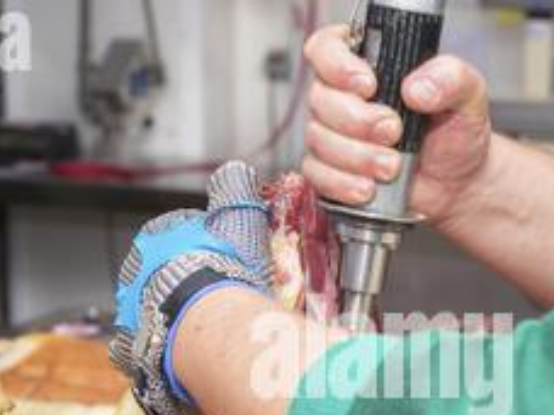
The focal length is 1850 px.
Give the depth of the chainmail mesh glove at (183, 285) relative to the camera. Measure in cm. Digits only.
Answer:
103.9
